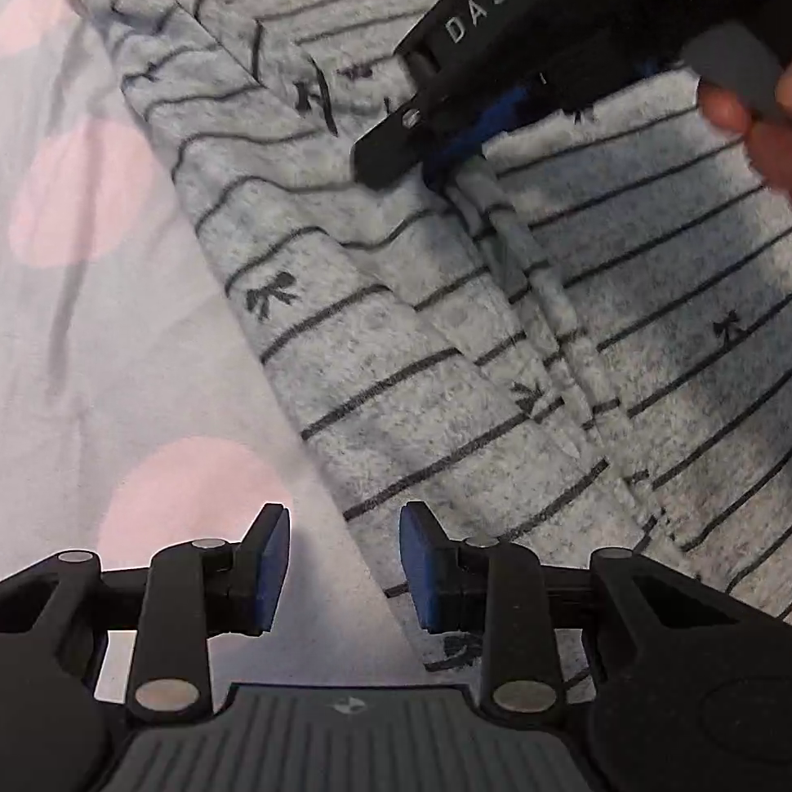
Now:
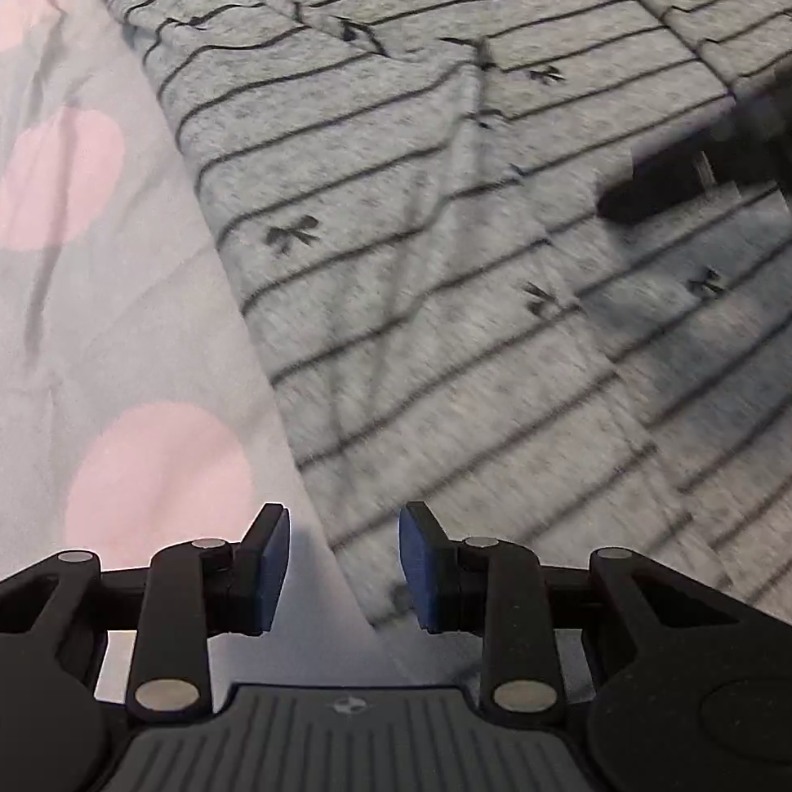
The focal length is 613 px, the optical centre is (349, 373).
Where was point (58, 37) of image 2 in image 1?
[79, 43]
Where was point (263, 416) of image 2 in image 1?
[308, 452]
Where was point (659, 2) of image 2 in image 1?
hidden
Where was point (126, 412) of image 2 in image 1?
[162, 445]
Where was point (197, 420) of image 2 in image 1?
[238, 455]
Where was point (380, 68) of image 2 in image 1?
hidden
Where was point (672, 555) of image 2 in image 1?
hidden
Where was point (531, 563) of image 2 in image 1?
on the gripper
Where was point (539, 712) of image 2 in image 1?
on the gripper
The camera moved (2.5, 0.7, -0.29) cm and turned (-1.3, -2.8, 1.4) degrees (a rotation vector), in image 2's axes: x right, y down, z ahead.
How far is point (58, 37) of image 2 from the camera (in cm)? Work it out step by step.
In image 1: (79, 43)
Lens distortion: too large to triangulate
Estimated depth ≈ 25.4 cm
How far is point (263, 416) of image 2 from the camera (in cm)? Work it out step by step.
In image 1: (308, 452)
Lens distortion: small
Corrected for the turn = (308, 452) rotated by (1.3, 2.8, -1.4) degrees = (340, 438)
Disparity in x = 340 - 263 = 77 px
Pixels from centre = 340 - 349 = -9 px
Depth = (focal length · move right - pixels from centre · move ahead) / disparity = (613 · 2.5 - (-9) · (-0.29)) / 77 = (1532.5 - 2.61) / 77 = 1529.89 / 77 = 19.9 cm
